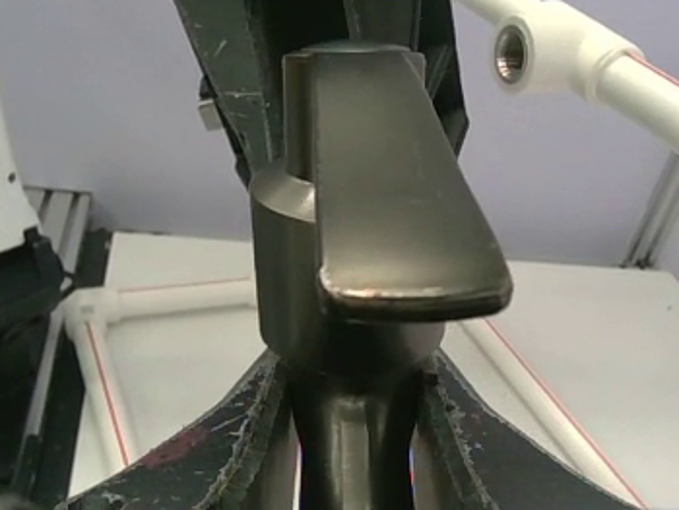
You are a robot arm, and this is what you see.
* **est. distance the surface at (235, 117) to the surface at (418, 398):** 0.086 m
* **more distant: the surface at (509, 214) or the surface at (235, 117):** the surface at (509, 214)
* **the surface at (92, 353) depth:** 0.669 m
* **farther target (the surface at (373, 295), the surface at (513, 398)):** the surface at (513, 398)
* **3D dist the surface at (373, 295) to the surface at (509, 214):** 0.940 m
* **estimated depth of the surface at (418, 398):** 0.118 m
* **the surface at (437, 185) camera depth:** 0.093 m
